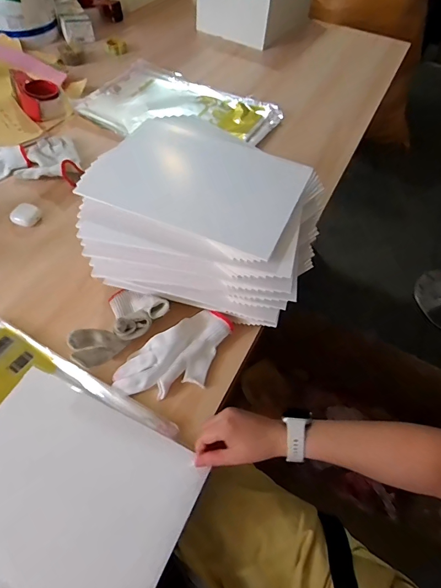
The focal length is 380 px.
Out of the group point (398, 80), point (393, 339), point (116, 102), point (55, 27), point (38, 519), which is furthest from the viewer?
point (398, 80)

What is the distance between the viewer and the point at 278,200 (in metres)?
0.644

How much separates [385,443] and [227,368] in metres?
0.238

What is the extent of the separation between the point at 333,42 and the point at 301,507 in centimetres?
139.5

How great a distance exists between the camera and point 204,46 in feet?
4.049

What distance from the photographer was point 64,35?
112.6cm

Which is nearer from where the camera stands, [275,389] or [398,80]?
[275,389]

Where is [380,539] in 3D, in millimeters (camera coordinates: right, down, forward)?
(317, 486, 747)

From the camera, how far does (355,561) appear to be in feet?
1.582

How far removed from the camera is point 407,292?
174.9cm

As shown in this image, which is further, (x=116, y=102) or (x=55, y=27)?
(x=55, y=27)

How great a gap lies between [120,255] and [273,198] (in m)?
0.281

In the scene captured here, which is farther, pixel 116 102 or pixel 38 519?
pixel 116 102

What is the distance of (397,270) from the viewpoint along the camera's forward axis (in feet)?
5.724

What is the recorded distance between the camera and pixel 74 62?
1079 millimetres

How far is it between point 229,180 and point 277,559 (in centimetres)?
56.4

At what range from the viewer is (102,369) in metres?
0.556

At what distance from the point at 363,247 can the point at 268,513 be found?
1.503 metres

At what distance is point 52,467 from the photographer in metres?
0.471

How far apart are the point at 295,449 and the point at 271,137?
2.568 feet

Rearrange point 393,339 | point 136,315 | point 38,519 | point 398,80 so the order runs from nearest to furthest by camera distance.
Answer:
point 38,519, point 136,315, point 393,339, point 398,80

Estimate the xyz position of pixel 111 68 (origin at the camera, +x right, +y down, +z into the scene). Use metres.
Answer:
(-0.329, -0.682, 1.140)

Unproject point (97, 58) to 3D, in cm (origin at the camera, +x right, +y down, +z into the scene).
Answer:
(-36.2, -69.3, 110.9)
